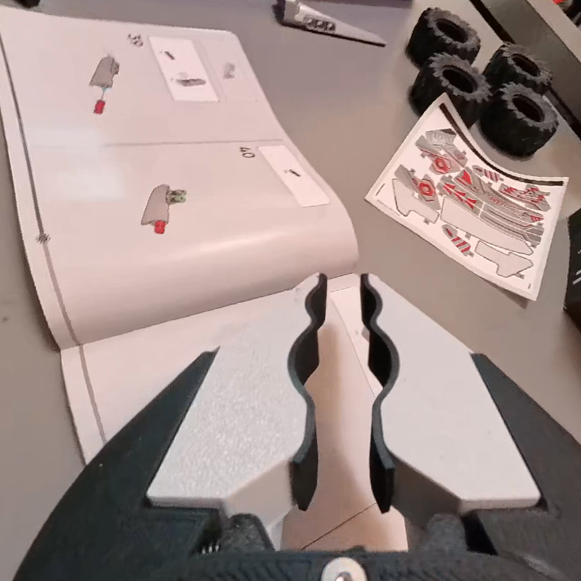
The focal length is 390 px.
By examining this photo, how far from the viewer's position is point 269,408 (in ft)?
0.260

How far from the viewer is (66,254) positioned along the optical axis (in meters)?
0.159

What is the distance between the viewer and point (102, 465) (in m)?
0.072

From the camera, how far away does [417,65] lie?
1.037 ft

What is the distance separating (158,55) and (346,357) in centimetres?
20.3

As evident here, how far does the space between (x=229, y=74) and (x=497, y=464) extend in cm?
25.6

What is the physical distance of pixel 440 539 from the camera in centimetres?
5.3

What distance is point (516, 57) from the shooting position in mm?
323

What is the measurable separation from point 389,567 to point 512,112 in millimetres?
315

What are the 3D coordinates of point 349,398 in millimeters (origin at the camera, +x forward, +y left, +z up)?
(162, -27, -47)

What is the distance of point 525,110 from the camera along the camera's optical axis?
0.295 m

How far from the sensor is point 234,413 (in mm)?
79

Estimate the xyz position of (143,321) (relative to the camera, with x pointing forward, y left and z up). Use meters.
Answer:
(0.161, 0.055, -0.013)

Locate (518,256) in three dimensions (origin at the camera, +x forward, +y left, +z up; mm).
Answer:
(229, -145, 21)

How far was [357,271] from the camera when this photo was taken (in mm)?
199

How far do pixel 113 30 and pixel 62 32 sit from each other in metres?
0.025
